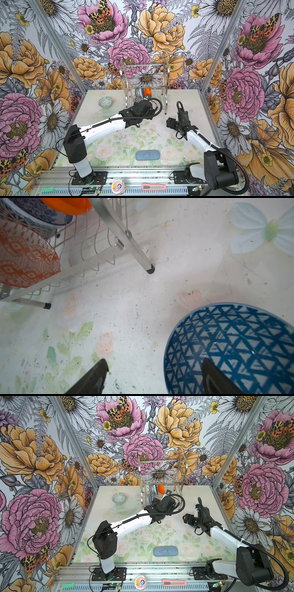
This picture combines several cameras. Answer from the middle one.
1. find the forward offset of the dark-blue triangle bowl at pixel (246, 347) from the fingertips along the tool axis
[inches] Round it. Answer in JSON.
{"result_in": 1}
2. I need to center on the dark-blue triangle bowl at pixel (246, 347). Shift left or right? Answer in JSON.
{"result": "right"}
